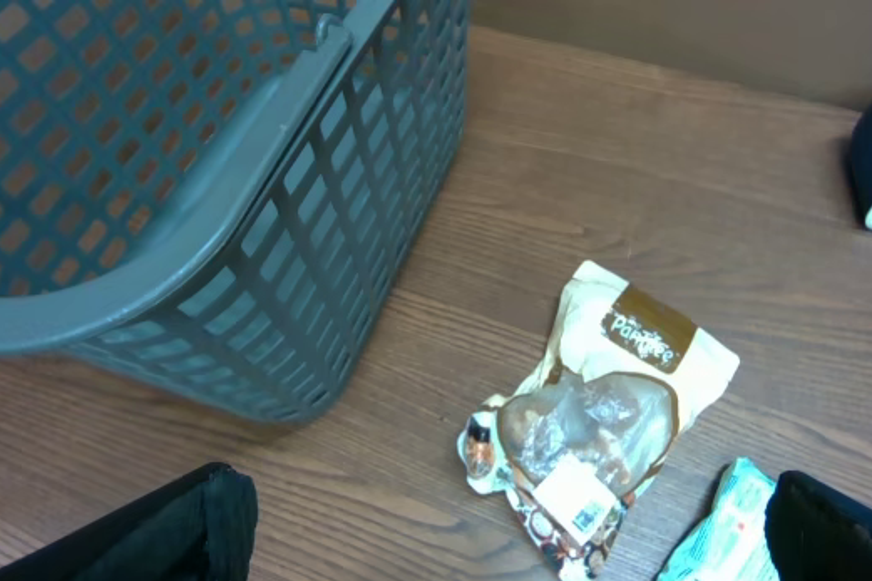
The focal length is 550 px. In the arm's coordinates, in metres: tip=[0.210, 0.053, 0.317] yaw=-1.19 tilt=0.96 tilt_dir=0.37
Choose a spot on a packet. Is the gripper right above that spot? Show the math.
Packet: pixel (564, 442)
Going straight down, the gripper lands at: (499, 576)
Gap right in the image: about 0.046 m
Gap up in the image: about 0.084 m
Image right, in the arm's axes = (cos(yaw), sin(yaw)) = (cos(-1.19), sin(-1.19)) = (0.372, -0.928)
Image up, in the arm's axes = (-sin(yaw), cos(yaw)) = (0.928, 0.372)
Move = gap right * image right + gap up * image up = 0.046 * (0.372, -0.928) + 0.084 * (0.928, 0.372) = (0.095, -0.011) m
New position = tip + move = (0.210, 0.053) + (0.095, -0.011) = (0.305, 0.042) m
Distance to move = sqrt(0.095^2 + (-0.011)^2) = 0.096 m
Lined up (within 0.02 m)? 0.096 >= 0.02, so no
